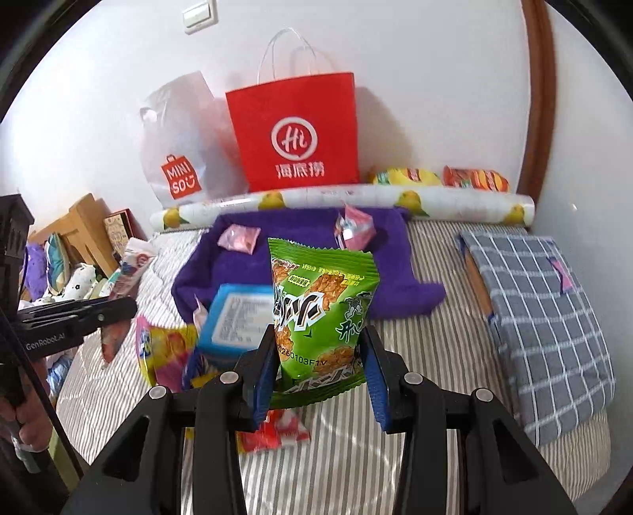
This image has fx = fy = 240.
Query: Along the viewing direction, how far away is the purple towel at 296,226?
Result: It's roughly 43.4 cm from the lens.
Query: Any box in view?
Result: yes
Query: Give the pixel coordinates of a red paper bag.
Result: 296,130
